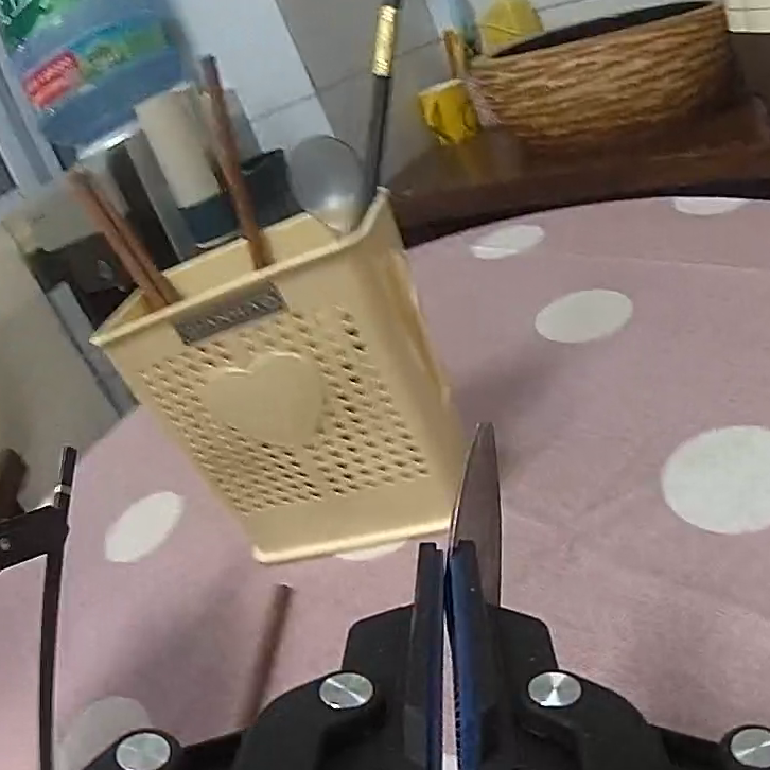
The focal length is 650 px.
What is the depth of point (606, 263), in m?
0.50
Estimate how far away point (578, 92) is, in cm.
70.1
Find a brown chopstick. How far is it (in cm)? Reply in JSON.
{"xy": [241, 209], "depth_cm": 29.4}
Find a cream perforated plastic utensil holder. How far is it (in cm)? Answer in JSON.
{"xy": [299, 382], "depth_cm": 27.4}
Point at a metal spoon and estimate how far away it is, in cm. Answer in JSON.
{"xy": [329, 180], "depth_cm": 27.7}
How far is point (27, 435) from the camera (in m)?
0.98
